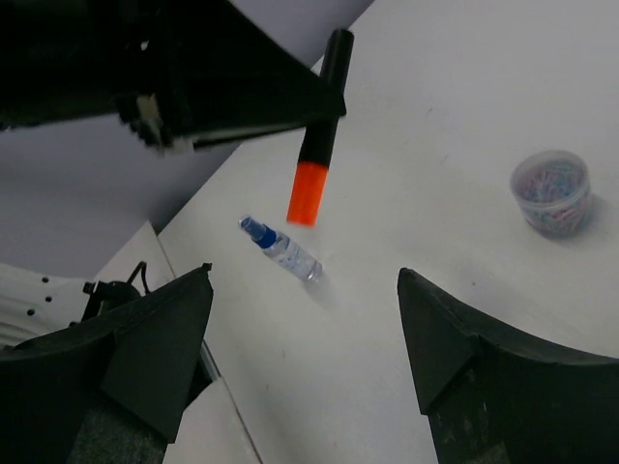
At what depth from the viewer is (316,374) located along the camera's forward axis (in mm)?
402

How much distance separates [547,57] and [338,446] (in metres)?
0.485

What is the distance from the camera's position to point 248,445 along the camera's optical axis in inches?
15.70

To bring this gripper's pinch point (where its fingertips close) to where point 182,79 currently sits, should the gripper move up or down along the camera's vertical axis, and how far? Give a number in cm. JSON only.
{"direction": "up", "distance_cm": 8.0}

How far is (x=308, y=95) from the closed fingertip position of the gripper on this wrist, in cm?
9.3

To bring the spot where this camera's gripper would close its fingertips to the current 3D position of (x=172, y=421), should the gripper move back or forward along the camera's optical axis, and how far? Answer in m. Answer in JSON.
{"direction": "back", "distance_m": 0.037}

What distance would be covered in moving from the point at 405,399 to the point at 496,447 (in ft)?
0.979

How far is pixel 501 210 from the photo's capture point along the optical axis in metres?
0.382

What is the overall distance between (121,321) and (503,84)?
19.56 inches

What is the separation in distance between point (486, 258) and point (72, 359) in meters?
0.364

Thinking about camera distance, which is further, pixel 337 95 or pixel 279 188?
pixel 279 188

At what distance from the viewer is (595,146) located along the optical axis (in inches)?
14.30

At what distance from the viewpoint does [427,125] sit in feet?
1.600

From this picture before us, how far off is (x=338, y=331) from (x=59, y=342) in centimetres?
35.6

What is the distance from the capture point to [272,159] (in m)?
0.629

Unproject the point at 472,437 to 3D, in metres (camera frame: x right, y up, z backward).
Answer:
(0.032, -0.043, -0.078)

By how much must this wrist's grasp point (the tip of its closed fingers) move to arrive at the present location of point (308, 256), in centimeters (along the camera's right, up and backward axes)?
(-0.6, -1.3, -29.8)

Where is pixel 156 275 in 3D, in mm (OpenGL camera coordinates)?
(-273, -77, -637)

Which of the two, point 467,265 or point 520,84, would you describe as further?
point 520,84

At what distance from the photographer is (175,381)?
0.371ft

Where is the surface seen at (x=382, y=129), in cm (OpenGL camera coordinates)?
(8.9, 13.9, -52.7)

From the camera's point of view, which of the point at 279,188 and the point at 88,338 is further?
the point at 279,188

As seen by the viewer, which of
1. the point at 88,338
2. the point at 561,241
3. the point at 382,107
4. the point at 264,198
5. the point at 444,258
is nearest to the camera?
the point at 88,338

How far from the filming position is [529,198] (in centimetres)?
32.7

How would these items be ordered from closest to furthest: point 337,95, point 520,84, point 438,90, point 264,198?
point 337,95 < point 520,84 < point 438,90 < point 264,198

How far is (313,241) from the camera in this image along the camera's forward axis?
49.4 centimetres

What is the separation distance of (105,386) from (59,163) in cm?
66.8
